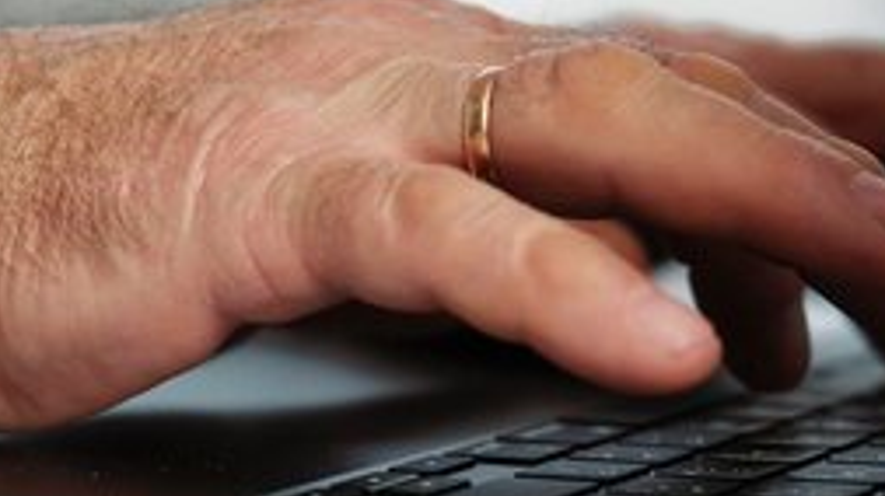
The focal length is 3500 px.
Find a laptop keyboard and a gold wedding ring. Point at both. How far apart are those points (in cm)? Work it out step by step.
Laptop keyboard: pixel (792, 462), depth ≈ 61.3 cm
Gold wedding ring: pixel (480, 124), depth ≈ 65.2 cm
Gap in the image plane ≈ 8.3 cm
Depth gap = 65.2 − 61.3 = 3.9 cm
Total distance = √(gap in the image plane² + depth gap²) = √(8.3² + 3.9²) = 9.2 cm
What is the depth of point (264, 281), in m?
0.645
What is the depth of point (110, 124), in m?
0.673
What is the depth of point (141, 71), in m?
0.689
